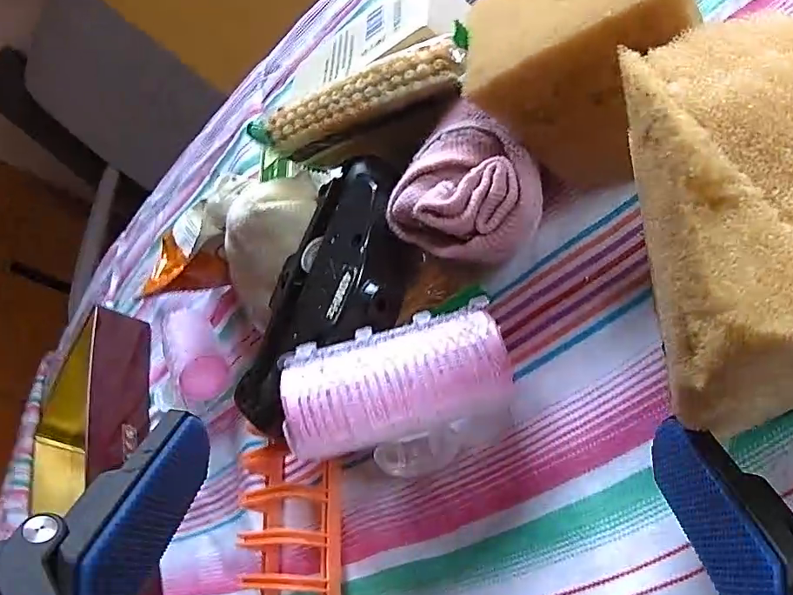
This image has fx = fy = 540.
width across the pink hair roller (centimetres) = 3.2
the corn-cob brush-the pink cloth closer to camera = pink cloth
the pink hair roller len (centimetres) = 6.3
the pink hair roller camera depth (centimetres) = 14.0
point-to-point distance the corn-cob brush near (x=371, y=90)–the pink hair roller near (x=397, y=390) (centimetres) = 11.4
